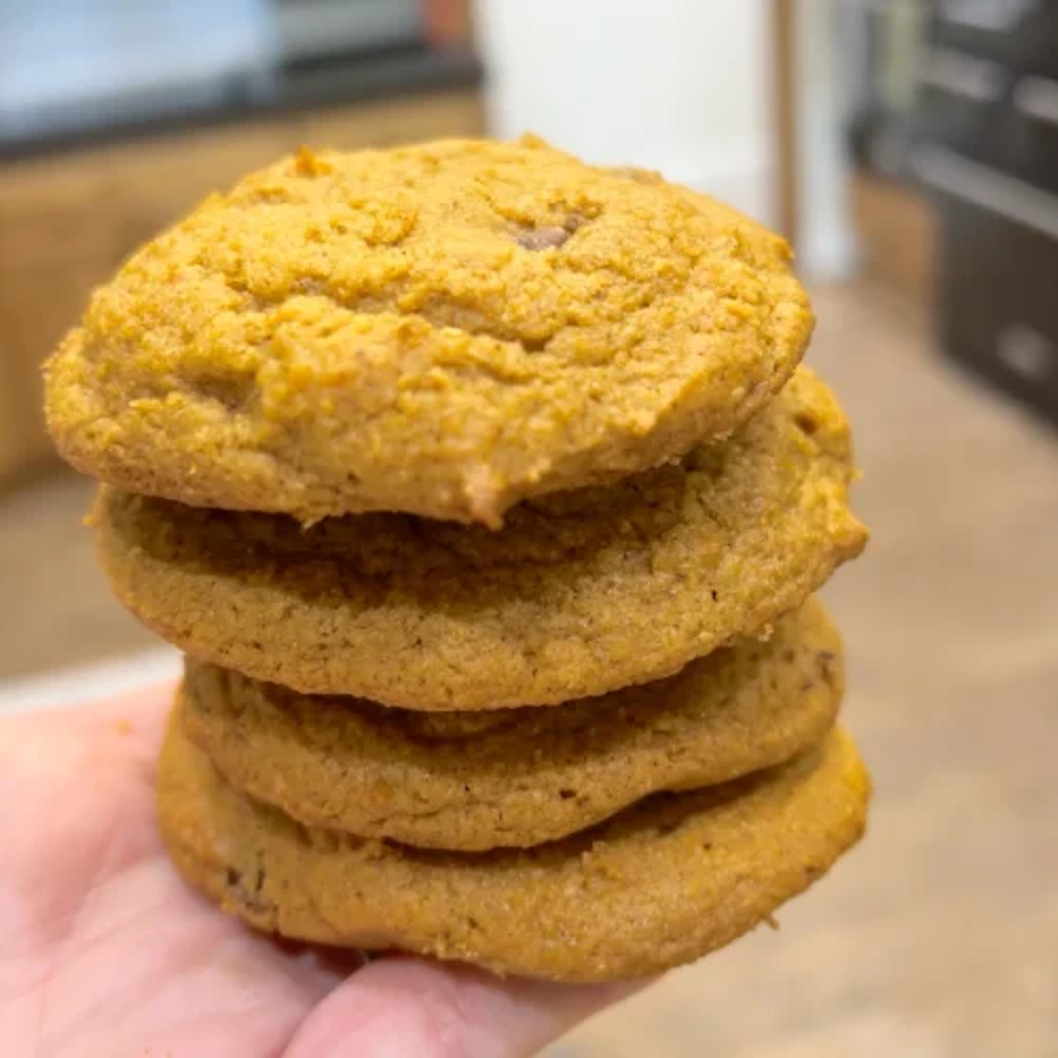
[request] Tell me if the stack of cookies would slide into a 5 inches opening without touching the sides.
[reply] yes
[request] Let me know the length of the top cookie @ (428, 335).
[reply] approximately 2.7 inches
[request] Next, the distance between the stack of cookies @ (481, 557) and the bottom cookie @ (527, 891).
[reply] approximately 1.4 inches
